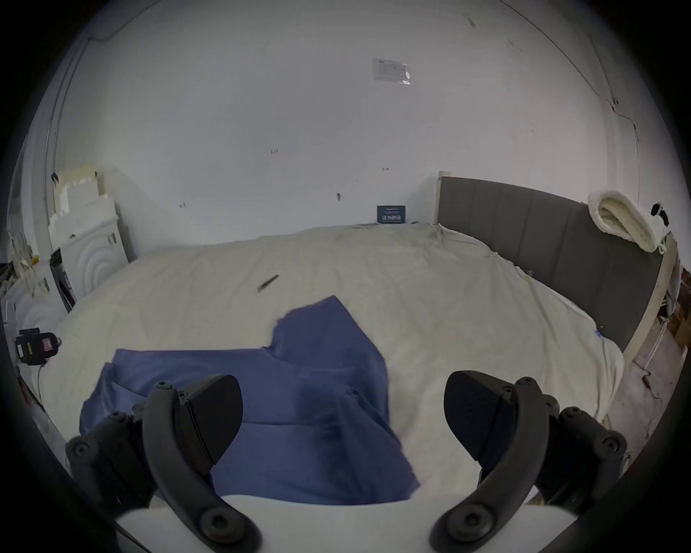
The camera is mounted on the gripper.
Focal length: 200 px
<question>In this picture, how far from the camera is the spot at x=366, y=232?</question>
<answer>98.9 cm</answer>
<question>Is the spot at x=506, y=237 further away from the camera than the spot at x=186, y=199?</question>
<answer>nope</answer>
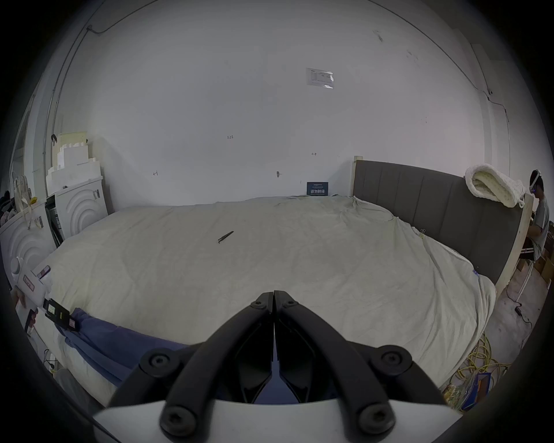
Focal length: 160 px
<question>In this picture, how far from the camera is the spot at x=193, y=154?</question>
<answer>103.7 cm</answer>
<question>Is the spot at x=294, y=136 further away from the camera than the spot at x=170, y=340?</question>
<answer>yep</answer>
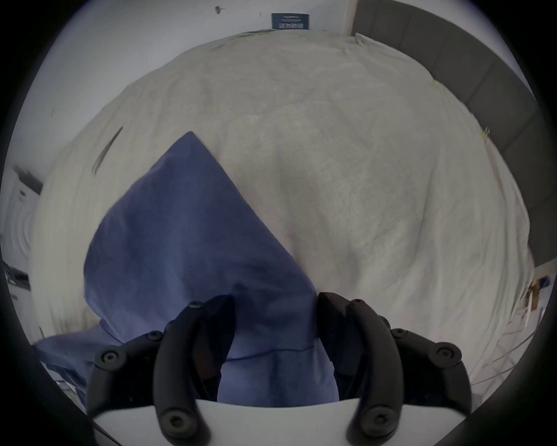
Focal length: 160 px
<question>In this picture, how far from the camera is the spot at x=135, y=239?</question>
<answer>11.9 cm</answer>
<question>Is the spot at x=292, y=334 further away from the camera than the spot at x=302, y=112?</question>
<answer>nope</answer>
